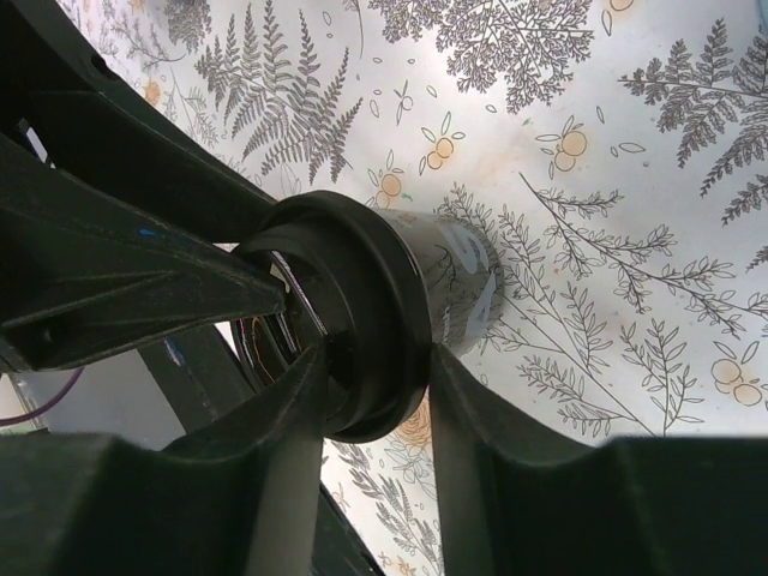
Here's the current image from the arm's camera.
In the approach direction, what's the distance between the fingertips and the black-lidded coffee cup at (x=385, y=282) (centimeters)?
1.1 cm
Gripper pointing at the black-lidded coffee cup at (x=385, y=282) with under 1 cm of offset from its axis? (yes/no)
no
